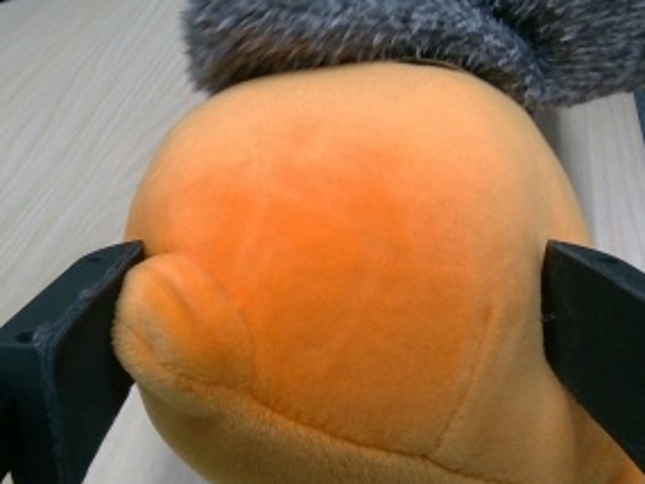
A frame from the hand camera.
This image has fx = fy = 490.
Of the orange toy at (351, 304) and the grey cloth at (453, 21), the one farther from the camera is the grey cloth.
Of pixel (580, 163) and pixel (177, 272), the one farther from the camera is pixel (580, 163).
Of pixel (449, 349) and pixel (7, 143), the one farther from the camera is pixel (7, 143).
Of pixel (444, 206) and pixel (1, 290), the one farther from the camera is pixel (1, 290).
